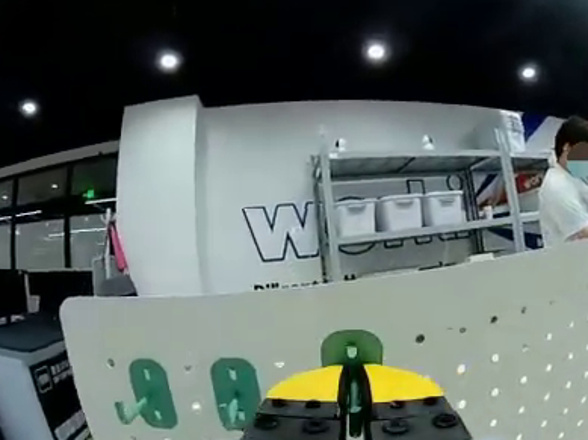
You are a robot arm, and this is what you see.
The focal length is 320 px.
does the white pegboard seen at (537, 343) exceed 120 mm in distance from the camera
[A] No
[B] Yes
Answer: [B]
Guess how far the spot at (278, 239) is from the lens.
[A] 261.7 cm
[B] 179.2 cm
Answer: [A]
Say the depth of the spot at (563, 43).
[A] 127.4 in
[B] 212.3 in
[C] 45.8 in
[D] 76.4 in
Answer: [D]
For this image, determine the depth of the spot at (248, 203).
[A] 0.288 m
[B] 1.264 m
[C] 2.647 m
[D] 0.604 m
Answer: [C]
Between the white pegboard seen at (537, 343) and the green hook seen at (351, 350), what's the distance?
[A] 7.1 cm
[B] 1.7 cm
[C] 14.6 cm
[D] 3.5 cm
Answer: [C]
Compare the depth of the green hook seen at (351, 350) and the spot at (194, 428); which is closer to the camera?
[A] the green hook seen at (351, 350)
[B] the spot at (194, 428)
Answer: [A]
